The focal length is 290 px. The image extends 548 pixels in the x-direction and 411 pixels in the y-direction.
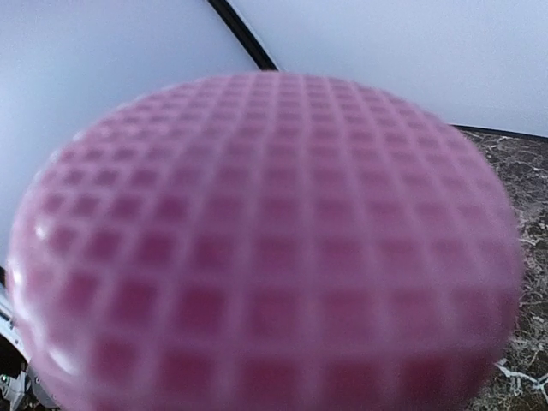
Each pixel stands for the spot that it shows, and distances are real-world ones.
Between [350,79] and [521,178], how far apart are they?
1.392 feet

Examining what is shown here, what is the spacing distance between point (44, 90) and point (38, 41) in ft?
0.37

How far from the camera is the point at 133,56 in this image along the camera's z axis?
0.56 meters

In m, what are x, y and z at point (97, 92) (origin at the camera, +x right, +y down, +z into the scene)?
(-0.368, -0.248, 0.533)

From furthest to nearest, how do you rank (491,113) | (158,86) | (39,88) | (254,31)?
(254,31) → (158,86) → (39,88) → (491,113)

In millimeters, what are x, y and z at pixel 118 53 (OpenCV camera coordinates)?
(-329, -340, 536)

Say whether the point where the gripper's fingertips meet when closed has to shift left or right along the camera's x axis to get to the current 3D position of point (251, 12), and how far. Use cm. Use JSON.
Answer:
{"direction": "left", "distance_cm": 3.7}

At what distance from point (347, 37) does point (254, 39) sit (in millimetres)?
282

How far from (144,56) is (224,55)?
0.695 feet

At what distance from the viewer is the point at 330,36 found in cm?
53.9

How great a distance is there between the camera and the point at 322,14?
50.3cm

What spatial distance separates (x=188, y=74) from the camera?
2.121 ft

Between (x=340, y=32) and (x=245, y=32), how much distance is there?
0.28 meters

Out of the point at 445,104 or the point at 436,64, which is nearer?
the point at 436,64

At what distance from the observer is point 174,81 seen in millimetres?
631

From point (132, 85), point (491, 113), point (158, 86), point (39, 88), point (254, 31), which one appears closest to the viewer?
point (491, 113)

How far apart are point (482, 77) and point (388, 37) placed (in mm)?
187

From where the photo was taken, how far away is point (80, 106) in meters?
0.52

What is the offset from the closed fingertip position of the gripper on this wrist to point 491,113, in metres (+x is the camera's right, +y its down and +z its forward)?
(0.415, -0.222, 0.317)

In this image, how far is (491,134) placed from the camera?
1.371ft

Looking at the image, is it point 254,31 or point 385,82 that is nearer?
point 385,82

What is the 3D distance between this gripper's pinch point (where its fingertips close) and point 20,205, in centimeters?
65.9

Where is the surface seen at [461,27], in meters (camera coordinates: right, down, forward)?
(0.309, -0.283, 0.334)

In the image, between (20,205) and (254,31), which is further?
(254,31)

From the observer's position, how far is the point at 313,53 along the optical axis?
0.62 metres

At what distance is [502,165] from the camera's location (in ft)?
1.21
